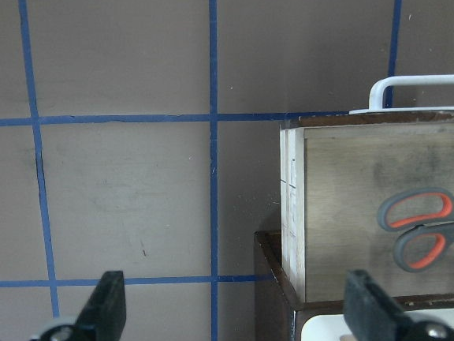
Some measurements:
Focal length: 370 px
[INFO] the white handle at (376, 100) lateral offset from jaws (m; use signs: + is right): 0.143
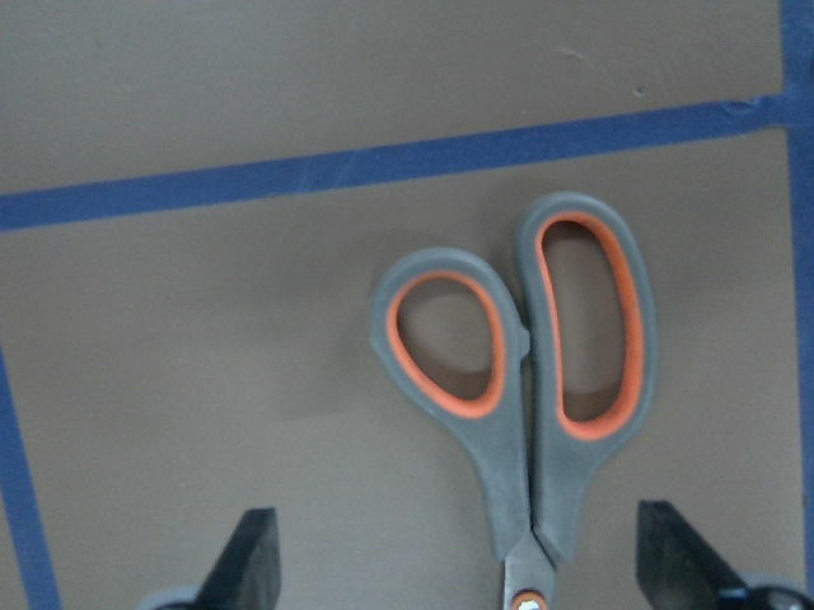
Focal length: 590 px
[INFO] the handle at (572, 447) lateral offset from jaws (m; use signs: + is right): 0.034
